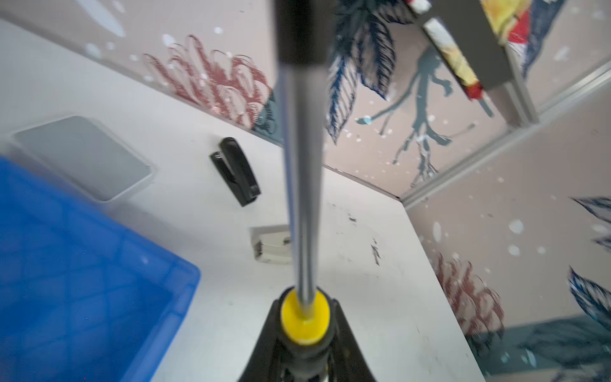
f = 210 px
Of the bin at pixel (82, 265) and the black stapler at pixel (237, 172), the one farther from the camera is the black stapler.
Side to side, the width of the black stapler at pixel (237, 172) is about 0.050 m.
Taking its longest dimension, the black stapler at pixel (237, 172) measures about 0.102 m.
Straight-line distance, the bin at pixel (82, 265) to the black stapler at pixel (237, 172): 0.193 m.
